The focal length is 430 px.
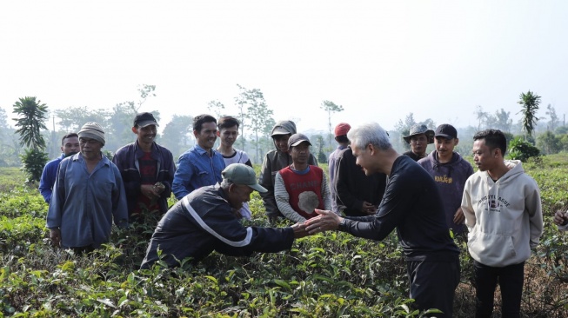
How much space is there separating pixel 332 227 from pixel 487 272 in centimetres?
128

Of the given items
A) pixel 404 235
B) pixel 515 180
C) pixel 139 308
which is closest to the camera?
pixel 139 308

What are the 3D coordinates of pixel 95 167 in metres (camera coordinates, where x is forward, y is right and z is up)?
(4.04, -1.77, -0.08)

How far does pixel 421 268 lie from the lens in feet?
8.41

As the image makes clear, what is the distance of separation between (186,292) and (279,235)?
0.73m

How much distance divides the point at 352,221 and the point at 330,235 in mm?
563

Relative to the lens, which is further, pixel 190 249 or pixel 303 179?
pixel 303 179

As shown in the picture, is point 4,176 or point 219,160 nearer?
point 219,160

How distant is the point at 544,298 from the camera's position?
12.0 feet

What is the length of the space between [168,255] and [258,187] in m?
0.72

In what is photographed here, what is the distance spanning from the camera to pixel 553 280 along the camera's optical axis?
377 centimetres

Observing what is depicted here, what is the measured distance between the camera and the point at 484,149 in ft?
10.5

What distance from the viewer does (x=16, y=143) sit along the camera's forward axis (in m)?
65.2

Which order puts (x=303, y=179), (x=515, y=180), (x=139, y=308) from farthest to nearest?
(x=303, y=179) > (x=515, y=180) > (x=139, y=308)

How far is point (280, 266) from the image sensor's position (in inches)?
114

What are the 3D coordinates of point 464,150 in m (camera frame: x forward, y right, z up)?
(70.25, 29.33, 1.35)

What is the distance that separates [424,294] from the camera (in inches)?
99.9

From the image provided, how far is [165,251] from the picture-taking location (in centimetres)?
274

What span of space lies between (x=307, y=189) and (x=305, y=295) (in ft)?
7.34

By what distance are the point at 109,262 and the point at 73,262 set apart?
211 mm

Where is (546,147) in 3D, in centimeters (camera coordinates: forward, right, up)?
(4338, 2642, 118)

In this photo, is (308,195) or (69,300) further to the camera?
(308,195)

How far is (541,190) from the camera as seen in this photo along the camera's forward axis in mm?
10641
